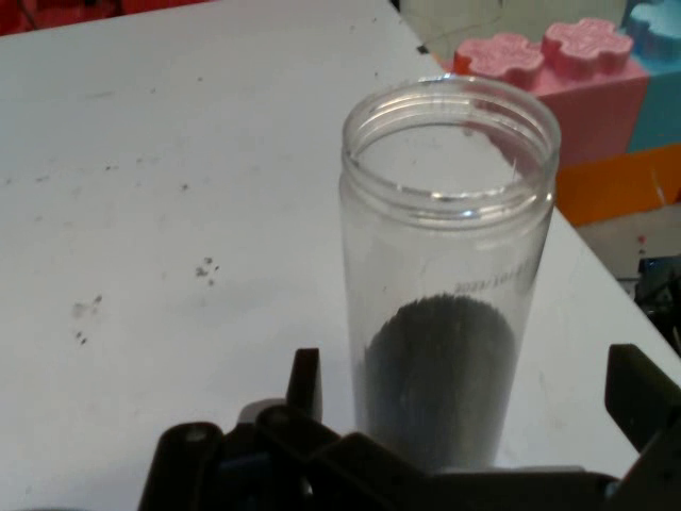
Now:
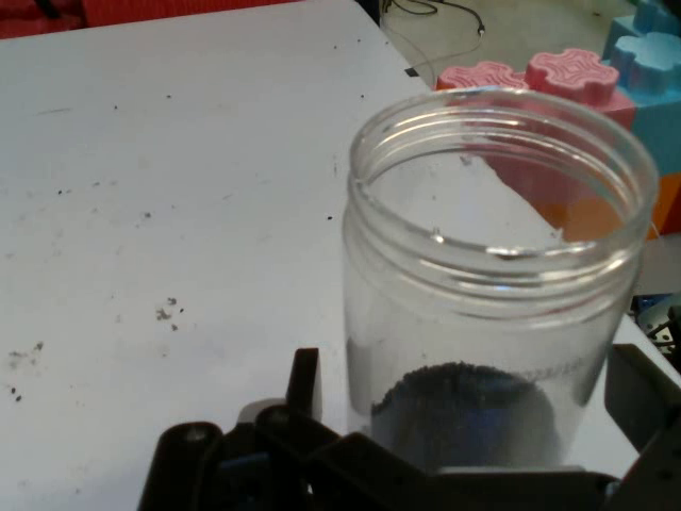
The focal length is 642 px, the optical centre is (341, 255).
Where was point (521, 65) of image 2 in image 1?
[538, 36]
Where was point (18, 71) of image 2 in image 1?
[62, 58]
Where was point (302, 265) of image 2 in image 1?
[321, 228]
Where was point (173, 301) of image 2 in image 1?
[210, 260]
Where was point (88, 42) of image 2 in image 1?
[124, 29]
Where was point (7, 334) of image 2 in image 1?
[71, 289]
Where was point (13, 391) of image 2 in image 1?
[78, 335]
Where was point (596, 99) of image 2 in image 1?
[609, 68]
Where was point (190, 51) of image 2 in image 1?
[217, 35]
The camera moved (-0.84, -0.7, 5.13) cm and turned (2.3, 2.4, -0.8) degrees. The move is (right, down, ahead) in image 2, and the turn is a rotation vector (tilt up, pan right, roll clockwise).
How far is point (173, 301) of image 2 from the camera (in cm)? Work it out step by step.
Match in image 1: (210, 260)
Lens distortion: small
Corrected for the turn = (210, 260) rotated by (-2.3, -2.4, 0.8) degrees = (181, 284)
Parallax in y = 284 - 301 = -17 px
Pixels from centre = 284 - 255 = 29 px
Depth = (focal length · move down - pixels from centre · move ahead) / parallax = (642 · (-0.7) - 29 · 5.13) / (-17) = (-449.4 - 148.77) / (-17) = -598.17 / (-17) = 35.2 cm
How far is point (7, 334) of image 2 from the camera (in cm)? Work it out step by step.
Match in image 1: (71, 289)
Lens distortion: small
Corrected for the turn = (71, 289) rotated by (-2.3, -2.4, 0.8) degrees = (37, 312)
Parallax in x = 37 - 7 = 30 px
Pixels from centre = 37 - 341 = -304 px
Depth = (focal length · move right - pixels from centre · move ahead) / parallax = (642 · (-0.84) - (-304) · 5.13) / 30 = (-539.28 - (-1559.52)) / 30 = 1020.24 / 30 = 34.0 cm
